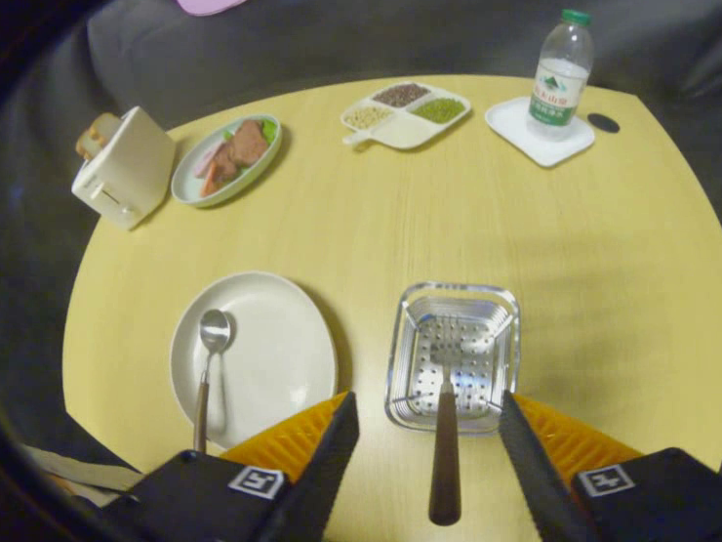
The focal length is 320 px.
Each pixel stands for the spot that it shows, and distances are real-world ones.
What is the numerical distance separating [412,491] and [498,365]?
0.17 meters

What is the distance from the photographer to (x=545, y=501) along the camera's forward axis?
2.30 inches

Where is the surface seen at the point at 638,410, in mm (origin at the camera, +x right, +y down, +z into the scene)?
(266, 164, 198)

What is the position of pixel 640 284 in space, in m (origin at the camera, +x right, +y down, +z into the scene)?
(0.293, 0.014, 0.244)

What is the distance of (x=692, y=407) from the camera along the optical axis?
17.0cm

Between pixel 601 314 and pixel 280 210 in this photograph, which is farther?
pixel 280 210

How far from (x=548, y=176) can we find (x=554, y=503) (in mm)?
386

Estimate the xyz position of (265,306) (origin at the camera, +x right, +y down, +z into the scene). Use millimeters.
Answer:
(-106, 42, 340)

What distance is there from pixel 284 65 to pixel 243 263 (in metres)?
0.51

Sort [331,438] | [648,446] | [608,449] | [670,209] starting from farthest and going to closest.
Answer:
[670,209], [648,446], [331,438], [608,449]

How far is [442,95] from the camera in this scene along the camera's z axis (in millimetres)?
419

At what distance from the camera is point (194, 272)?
0.41 metres

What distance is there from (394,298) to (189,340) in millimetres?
252

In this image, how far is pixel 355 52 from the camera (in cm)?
49.5

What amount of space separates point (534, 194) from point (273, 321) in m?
0.33

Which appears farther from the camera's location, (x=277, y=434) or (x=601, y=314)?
(x=601, y=314)

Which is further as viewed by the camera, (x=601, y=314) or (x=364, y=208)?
(x=364, y=208)

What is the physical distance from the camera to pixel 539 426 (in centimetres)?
9.5

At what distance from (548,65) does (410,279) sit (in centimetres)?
31.7

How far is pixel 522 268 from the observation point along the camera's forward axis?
0.29 m

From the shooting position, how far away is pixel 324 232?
0.37 m

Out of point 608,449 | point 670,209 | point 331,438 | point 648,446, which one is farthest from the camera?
point 670,209

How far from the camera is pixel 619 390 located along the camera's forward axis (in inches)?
8.48
